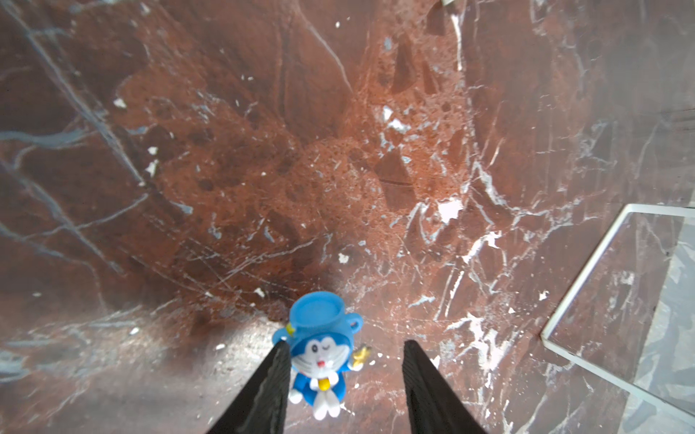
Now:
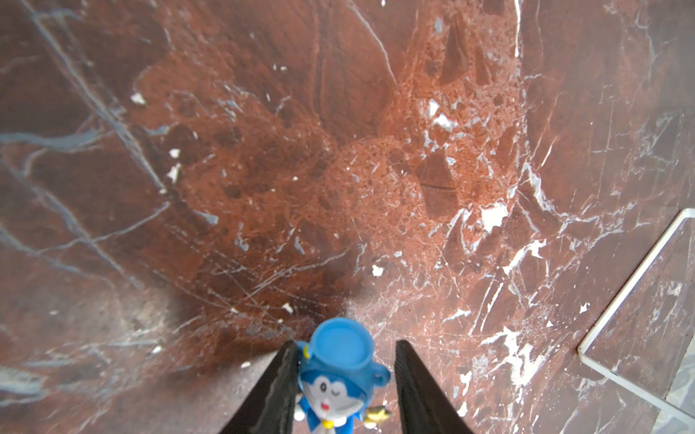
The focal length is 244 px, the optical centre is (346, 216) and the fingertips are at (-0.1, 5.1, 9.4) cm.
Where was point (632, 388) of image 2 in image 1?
[600, 373]
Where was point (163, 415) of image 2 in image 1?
[140, 395]
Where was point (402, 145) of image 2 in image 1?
[361, 145]
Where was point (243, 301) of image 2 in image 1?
[217, 285]
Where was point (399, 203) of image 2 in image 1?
[361, 196]
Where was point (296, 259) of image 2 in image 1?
[266, 246]
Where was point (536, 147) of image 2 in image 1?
[485, 148]
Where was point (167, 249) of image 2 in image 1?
[145, 236]
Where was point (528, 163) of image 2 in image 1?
[478, 162]
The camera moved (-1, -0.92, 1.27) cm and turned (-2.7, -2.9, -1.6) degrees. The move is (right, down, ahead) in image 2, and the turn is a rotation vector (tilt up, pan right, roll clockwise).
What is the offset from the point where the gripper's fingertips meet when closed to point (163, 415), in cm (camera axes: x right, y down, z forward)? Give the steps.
Same point in image 1: (140, 395)
Lens distortion: small
Without the rotation = (140, 395) rotated by (2.7, 2.9, 1.6) degrees = (162, 366)
Parallax in y = 366 − 415 = -49 px
Pixels from centre = 366 − 216 = 150 px
Depth = (focal length × move down − pixels from centre × move ahead) / parallax = (244 × (-0.92) − 150 × 1.27) / (-49) = (-224.48 − 190.5) / (-49) = -414.98 / (-49) = 8.5 cm
Right of the camera ≈ -6.4 cm
Down from the camera ≈ 6.5 cm
Offset = (right, down, depth) − fingertips = (-6.4, 6.5, 8.5) − (-0.1, 5.1, 9.4) = (-6.3, 1.4, -0.9) cm
Between the fingers? no
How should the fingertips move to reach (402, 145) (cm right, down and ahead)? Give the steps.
Same point in image 1: (361, 145)
Lens distortion: small
Without the rotation = (361, 145) rotated by (2.7, 2.9, 1.6) degrees = (376, 133)
Parallax in x = 376 − 402 = -26 px
Pixels from centre = 376 − 346 = 30 px
Depth = (focal length × move right − pixels from centre × move ahead) / parallax = (244 × (-1) − 30 × 1.27) / (-26) = (-244 − 38.1) / (-26) = -282.1 / (-26) = 10.9 cm
Right of the camera ≈ 2.5 cm
Down from the camera ≈ -2.9 cm
Offset = (right, down, depth) − fingertips = (2.5, -2.9, 10.9) − (-0.1, 5.1, 9.4) = (2.6, -8.0, 1.5) cm
Between the fingers? no
